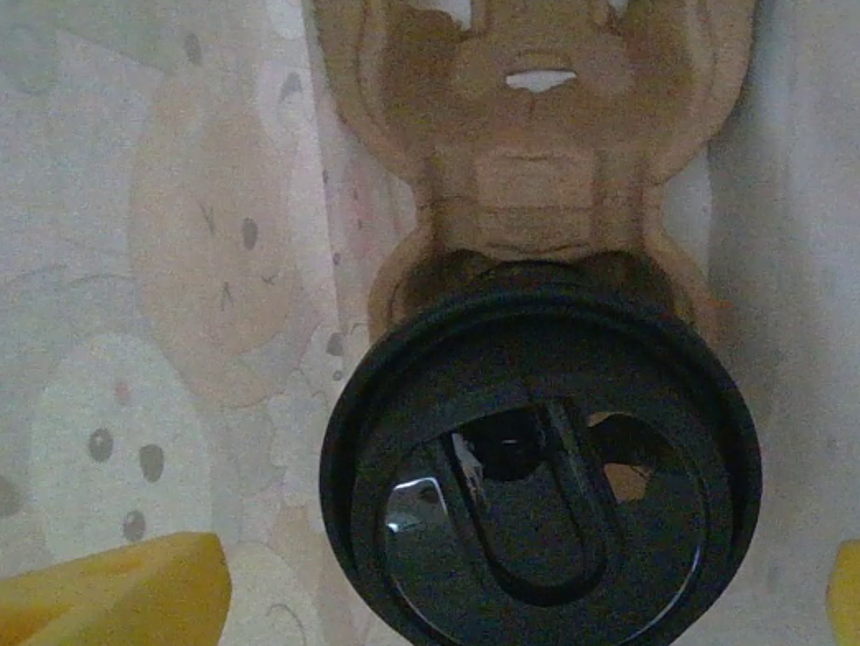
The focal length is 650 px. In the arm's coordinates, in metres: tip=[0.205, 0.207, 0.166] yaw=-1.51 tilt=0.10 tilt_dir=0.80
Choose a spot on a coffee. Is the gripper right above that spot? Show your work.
Coffee: at (537, 491)
Going straight down, the gripper lands at: (536, 470)
Offset right in the picture ≈ 0.000 m
Offset up in the picture ≈ -0.005 m
Picture right, in the arm's axes = (cos(yaw), sin(yaw)) = (cos(-1.51), sin(-1.51)) = (0.061, -0.998)
Picture up, in the arm's axes = (-sin(yaw), cos(yaw)) = (0.998, 0.061)
Move = offset right × picture right + offset up × picture up = 0.000 × (0.061, -0.998) + (-0.005) × (0.998, 0.061) = (-0.005, 0.000) m
Target = tip + move = (0.205, 0.207) + (-0.005, 0.000) = (0.200, 0.207) m
Distance to move = √((-0.005)² + 0.000²) = 0.005 m
Lined up (within 0.02 m)? 0.005 < 0.02, so yes
